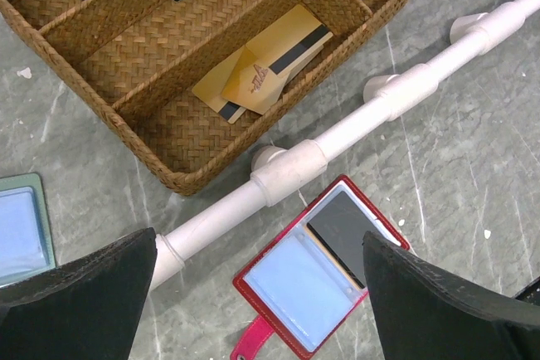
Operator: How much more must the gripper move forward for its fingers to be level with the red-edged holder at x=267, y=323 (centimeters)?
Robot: It's 3.7 centimeters.
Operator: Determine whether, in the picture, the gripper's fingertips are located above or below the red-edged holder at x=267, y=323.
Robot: The gripper's fingertips appear above the red-edged holder at x=267, y=323 in the picture.
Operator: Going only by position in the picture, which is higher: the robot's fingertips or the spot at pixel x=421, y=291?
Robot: The robot's fingertips are higher in the picture.
